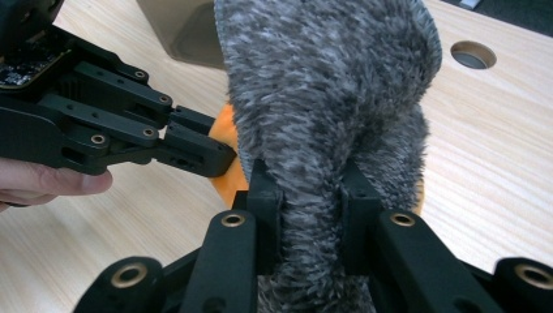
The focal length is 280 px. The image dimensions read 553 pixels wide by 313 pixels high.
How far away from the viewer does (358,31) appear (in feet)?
0.243

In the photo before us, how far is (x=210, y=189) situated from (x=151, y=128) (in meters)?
0.115

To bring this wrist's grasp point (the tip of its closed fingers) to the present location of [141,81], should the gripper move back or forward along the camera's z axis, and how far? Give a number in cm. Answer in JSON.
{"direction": "forward", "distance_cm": 5.5}

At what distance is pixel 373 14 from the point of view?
7.4cm

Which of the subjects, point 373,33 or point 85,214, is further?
point 85,214

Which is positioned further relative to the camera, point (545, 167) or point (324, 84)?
point (545, 167)

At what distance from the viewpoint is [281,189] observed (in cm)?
8.0

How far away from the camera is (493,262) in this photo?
21.3 cm

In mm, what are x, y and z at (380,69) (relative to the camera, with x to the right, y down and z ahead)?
(29, -24, 78)

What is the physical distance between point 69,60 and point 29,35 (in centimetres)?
1.8

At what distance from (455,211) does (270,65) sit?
0.749ft

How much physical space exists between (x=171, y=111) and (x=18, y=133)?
70mm

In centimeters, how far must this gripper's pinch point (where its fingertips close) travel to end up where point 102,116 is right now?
9.5

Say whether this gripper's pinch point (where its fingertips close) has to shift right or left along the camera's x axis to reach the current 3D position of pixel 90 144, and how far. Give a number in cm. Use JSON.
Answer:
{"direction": "left", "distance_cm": 8.8}

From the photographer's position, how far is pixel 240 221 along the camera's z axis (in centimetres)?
7.2

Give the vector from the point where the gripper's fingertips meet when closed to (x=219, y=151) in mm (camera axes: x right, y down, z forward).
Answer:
(-39, -9, 39)

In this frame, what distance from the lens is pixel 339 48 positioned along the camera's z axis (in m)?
0.074

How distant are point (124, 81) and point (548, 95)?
1.295 ft

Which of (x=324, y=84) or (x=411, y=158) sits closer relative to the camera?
(x=324, y=84)

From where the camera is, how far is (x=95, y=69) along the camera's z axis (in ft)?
0.499

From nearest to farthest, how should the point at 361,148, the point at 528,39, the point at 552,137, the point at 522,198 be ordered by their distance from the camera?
the point at 361,148
the point at 522,198
the point at 552,137
the point at 528,39

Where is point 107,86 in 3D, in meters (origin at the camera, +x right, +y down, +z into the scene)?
(-0.091, -0.038, 0.152)

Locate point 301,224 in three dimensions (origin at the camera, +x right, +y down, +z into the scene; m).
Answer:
(0.007, 0.019, 0.078)

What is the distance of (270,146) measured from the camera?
8.1cm

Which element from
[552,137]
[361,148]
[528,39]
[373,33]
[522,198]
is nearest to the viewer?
[373,33]

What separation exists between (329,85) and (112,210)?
23.6 centimetres

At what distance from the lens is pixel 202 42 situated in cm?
30.4
